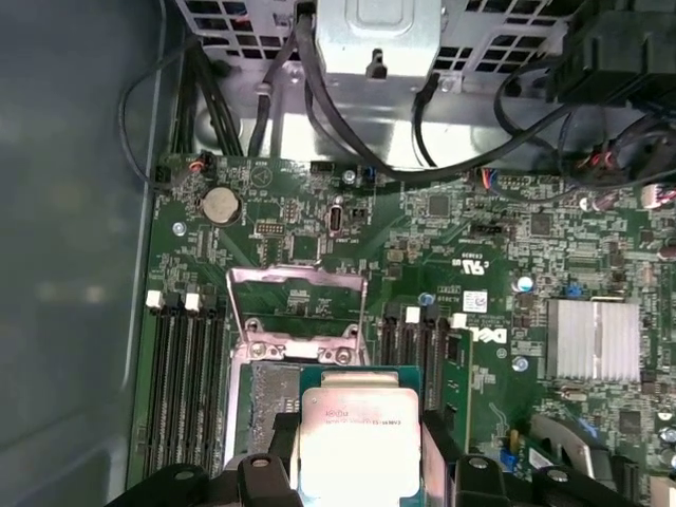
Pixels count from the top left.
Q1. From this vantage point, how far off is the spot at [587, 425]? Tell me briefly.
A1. Roughly 0.227 m from the viewpoint.

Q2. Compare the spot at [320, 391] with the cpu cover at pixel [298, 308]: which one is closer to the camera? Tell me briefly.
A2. The spot at [320, 391] is closer to the camera.

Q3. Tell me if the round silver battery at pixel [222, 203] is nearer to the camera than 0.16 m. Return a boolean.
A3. false

